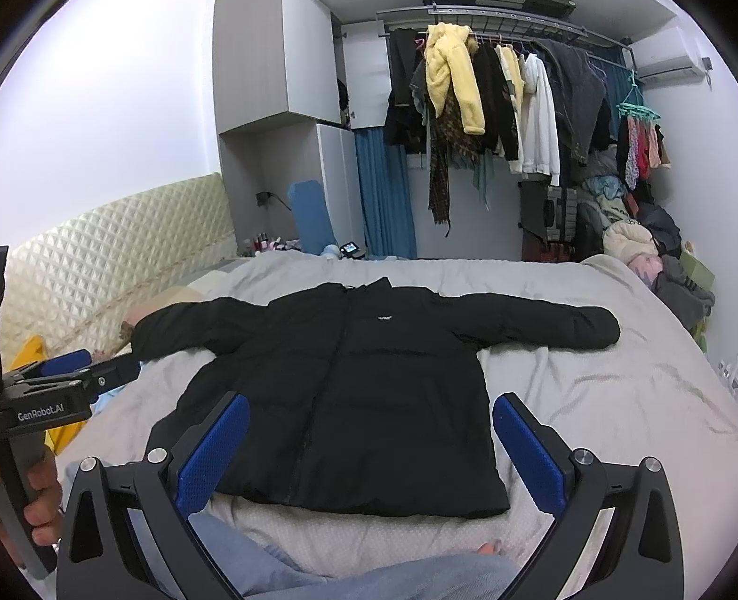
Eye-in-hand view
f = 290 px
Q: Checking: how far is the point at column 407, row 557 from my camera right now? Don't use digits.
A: Twenty-five centimetres.
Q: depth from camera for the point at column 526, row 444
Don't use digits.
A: Eight centimetres.
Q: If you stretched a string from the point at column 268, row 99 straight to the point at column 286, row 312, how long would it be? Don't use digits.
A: One hundred twelve centimetres.
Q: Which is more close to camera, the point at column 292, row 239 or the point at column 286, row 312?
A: The point at column 286, row 312.
